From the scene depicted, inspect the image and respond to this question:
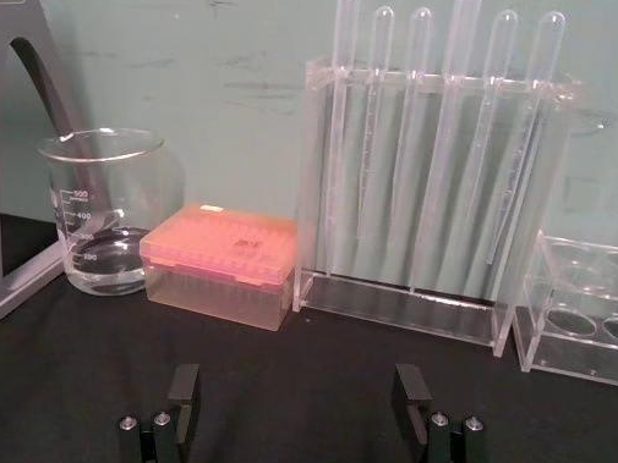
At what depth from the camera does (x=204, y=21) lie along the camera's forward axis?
1.210 feet

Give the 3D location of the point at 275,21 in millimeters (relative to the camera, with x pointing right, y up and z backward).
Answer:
(-25, 157, -356)

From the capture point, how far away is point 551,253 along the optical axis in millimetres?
350

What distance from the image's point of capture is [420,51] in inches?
13.16

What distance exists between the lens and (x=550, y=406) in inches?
12.10

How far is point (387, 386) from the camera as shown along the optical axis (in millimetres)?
313

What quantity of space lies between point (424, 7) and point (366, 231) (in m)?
0.172

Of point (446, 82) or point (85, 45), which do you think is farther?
point (85, 45)

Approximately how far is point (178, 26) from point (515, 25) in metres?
0.247

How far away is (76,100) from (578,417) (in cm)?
46.1

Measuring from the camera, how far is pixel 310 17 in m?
0.349

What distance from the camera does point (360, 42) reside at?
350 millimetres

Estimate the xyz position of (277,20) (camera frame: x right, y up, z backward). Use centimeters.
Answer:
(-2.4, 15.8, -35.5)

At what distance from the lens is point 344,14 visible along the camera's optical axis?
33.6cm

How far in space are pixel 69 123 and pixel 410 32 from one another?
28.0 cm

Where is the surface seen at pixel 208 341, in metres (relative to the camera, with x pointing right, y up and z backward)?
(-0.071, -0.078, -0.339)

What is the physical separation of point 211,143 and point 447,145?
194mm

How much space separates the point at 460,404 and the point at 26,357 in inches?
11.13

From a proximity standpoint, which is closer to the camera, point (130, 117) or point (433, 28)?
point (433, 28)

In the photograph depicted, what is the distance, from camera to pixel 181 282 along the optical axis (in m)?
0.359

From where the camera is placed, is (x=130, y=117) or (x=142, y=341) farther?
(x=130, y=117)
